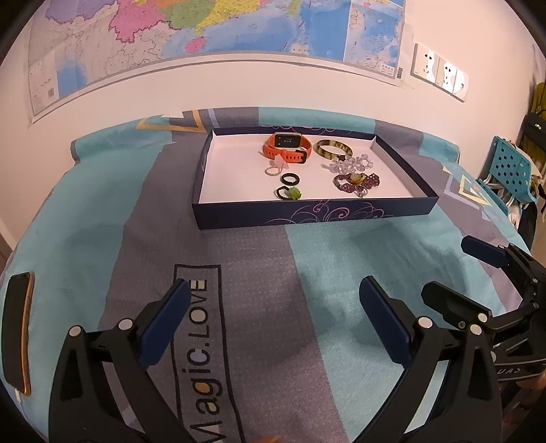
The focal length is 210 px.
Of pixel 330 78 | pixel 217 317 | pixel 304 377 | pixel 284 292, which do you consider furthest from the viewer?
pixel 330 78

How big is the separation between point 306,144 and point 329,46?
0.219 m

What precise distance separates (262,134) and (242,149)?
42 millimetres

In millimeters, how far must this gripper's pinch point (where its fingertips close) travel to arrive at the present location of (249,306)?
37

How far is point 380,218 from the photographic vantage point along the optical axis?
0.223 m

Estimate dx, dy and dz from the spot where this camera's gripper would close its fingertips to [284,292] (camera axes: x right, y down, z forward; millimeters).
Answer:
(8, 21, 25)

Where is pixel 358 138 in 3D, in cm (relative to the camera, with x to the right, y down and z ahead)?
(15.5, -14.9, 34.3)

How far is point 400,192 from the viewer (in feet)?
0.870

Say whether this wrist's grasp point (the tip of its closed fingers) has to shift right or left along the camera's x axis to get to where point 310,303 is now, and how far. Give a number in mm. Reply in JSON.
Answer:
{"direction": "right", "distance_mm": 28}

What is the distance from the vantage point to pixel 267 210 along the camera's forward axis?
0.615ft

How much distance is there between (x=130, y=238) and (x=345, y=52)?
1.512ft

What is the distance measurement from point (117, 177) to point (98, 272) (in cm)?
17.1

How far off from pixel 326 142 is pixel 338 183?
0.119 m

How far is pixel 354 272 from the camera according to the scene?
171 mm

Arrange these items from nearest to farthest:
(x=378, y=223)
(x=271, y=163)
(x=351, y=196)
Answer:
(x=378, y=223)
(x=351, y=196)
(x=271, y=163)

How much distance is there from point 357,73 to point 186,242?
16.87 inches

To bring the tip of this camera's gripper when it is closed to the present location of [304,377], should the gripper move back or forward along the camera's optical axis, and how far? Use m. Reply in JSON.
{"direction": "back", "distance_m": 0.022}

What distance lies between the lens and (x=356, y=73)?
325mm

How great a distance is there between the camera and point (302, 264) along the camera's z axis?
175 mm

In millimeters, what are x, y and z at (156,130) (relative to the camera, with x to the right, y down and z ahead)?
(-226, -172, 328)

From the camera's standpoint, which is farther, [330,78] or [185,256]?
[330,78]

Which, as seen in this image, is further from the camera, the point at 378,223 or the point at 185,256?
the point at 378,223

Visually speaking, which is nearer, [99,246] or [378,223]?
[99,246]

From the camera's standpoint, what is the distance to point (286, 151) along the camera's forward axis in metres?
0.274

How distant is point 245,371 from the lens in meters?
0.109

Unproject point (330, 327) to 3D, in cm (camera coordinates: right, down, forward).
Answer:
(4.1, 7.9, 13.5)

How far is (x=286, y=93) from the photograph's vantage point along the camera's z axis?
348 millimetres
